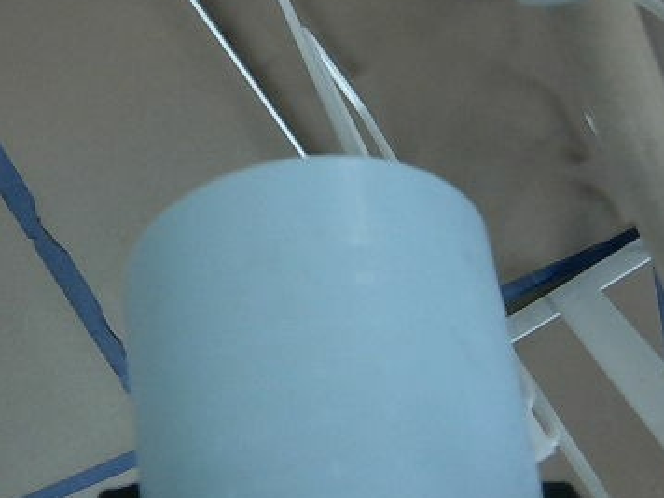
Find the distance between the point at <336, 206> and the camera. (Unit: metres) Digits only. 0.128
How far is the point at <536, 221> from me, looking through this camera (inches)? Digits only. 15.0
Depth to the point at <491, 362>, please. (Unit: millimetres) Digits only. 133
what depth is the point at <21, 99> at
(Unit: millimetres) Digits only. 298
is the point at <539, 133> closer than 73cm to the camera yes
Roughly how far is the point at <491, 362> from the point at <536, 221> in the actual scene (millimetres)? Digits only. 258
